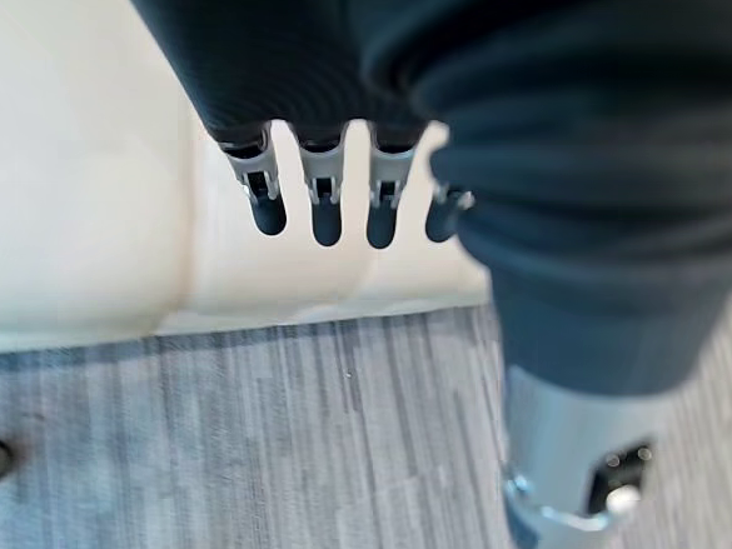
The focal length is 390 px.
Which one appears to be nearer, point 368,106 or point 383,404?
point 368,106

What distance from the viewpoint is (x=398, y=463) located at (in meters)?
0.764

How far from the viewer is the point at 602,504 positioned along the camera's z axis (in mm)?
59

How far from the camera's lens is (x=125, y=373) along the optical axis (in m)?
0.557

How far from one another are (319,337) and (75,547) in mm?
432

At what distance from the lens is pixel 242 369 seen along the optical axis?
64.2cm

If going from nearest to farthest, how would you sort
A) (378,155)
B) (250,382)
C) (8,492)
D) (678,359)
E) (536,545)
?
(678,359) → (536,545) → (378,155) → (8,492) → (250,382)

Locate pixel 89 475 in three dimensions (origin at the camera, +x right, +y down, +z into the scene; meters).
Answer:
(-0.358, 0.262, 0.511)

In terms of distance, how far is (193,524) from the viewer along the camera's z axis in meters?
0.557

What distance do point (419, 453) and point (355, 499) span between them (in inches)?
6.65

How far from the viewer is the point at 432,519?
0.782 meters

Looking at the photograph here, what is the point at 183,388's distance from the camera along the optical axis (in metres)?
0.590

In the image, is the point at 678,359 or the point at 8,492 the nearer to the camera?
the point at 678,359

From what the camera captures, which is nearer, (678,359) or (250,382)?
(678,359)

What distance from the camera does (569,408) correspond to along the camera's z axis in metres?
0.054

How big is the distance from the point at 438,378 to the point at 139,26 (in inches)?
30.74

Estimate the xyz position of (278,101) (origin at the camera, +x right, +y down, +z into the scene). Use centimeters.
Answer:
(-1.8, -3.5, 8.4)

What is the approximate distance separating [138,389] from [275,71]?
0.608 metres

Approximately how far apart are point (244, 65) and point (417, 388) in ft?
2.688

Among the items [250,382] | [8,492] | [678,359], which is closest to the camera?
[678,359]

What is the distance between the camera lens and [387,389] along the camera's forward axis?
78.4 cm

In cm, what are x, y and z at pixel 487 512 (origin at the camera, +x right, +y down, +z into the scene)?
(28.5, 56.0, 87.2)

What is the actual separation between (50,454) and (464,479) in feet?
2.475
